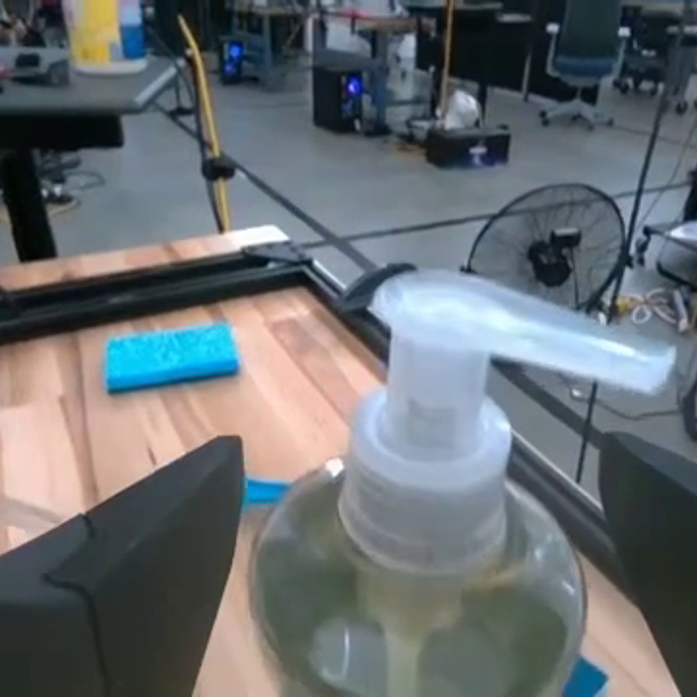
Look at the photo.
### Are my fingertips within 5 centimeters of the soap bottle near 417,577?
Yes

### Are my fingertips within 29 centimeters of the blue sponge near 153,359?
No

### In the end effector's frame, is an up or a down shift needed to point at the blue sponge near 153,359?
Down

